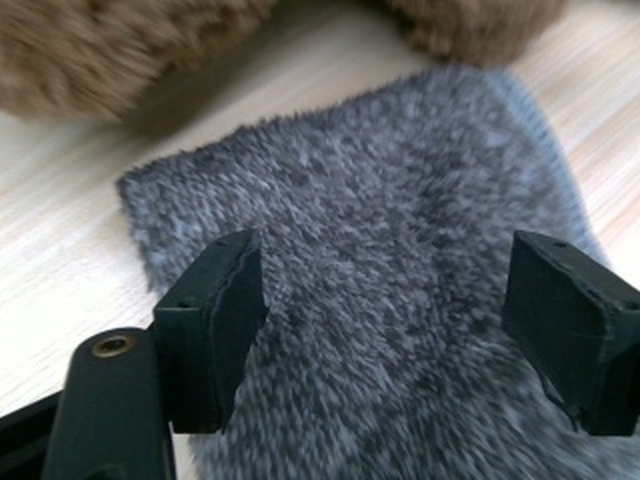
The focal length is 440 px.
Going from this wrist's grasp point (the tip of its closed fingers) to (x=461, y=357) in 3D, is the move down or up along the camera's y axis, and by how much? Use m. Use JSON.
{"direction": "down", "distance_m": 0.023}

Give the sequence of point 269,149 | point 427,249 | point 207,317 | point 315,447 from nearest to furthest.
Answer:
point 207,317, point 315,447, point 427,249, point 269,149

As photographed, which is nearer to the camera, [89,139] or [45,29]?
[45,29]

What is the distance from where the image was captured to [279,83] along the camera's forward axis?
0.172 meters

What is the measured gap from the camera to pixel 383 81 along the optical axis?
0.172 metres

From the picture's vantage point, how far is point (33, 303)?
13.9 centimetres

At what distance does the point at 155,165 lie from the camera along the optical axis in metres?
0.155

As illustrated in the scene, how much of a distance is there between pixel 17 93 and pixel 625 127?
206 millimetres

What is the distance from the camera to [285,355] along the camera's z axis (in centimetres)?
11.1

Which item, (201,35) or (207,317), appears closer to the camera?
(207,317)

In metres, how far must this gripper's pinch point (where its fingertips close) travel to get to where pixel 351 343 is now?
0.021

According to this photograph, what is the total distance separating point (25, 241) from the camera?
0.147 m

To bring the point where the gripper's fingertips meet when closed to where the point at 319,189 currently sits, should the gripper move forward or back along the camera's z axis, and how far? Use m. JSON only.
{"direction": "forward", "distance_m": 0.039}

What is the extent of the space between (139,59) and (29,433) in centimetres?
10.2

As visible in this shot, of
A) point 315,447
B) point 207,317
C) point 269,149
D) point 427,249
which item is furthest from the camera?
point 269,149

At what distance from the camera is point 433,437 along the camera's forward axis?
0.334 ft

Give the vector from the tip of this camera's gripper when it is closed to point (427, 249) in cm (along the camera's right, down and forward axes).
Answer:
(1.7, -0.5, 2.2)

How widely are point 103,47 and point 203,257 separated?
7.3cm

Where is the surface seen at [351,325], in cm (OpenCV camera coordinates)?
(0.9, 2.3, 11.7)

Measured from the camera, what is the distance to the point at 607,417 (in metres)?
0.070

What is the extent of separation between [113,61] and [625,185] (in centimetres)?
17.5

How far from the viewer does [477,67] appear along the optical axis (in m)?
0.175

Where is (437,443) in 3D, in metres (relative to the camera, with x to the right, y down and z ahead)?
(0.028, 0.048, 0.101)

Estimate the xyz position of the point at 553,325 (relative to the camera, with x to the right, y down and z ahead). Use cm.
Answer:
(4.6, 1.7, 8.2)

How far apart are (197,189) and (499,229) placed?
9.9 centimetres

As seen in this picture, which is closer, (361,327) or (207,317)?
(207,317)
